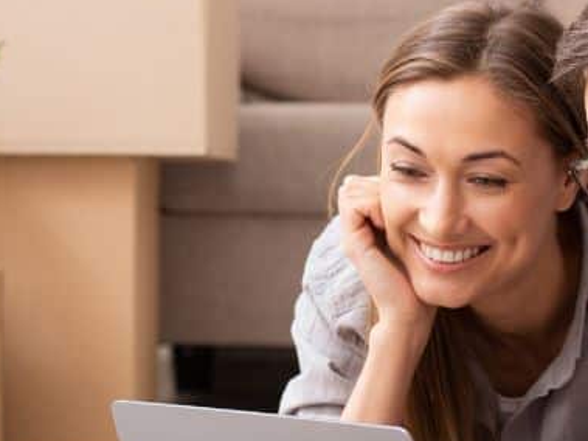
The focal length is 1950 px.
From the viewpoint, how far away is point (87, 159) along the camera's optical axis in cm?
320

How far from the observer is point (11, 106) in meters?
3.12

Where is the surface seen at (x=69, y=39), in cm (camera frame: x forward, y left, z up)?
(312, 35, 28)

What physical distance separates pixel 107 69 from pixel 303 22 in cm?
94

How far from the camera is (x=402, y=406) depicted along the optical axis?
1.72 meters

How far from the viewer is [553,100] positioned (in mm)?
1669

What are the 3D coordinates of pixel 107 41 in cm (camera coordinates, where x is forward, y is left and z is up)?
(311, 29, 28)

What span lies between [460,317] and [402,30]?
2198 mm

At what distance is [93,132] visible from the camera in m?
3.12

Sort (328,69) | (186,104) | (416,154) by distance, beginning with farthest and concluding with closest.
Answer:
1. (328,69)
2. (186,104)
3. (416,154)

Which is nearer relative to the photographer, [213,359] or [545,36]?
[545,36]

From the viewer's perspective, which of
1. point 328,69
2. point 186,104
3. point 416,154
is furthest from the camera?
point 328,69

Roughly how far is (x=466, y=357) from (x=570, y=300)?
0.11m

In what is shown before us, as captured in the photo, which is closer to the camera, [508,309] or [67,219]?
[508,309]

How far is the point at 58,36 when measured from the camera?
3.12 m

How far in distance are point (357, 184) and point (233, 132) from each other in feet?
5.01

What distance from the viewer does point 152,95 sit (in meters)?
3.11

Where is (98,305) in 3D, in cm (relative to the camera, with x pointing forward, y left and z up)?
(319, 31, -14)

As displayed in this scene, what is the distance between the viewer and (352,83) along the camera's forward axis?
3.95 meters

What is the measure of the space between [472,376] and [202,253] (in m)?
1.65

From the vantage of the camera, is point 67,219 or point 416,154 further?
point 67,219

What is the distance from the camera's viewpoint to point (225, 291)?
343cm

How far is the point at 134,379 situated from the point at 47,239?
27 cm
